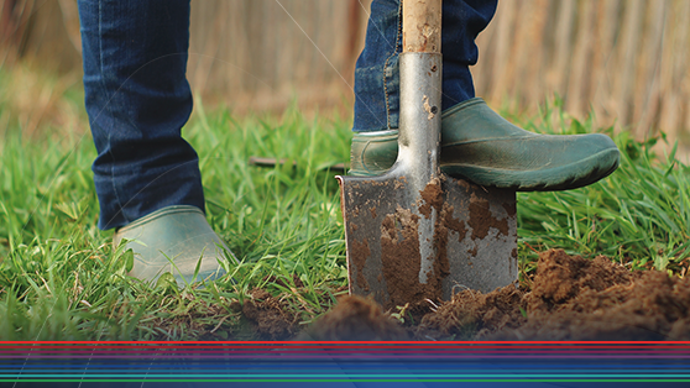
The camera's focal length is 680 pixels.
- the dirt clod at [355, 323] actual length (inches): 3.6
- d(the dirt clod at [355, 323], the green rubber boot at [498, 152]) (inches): 10.4
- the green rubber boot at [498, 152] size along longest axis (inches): 11.5
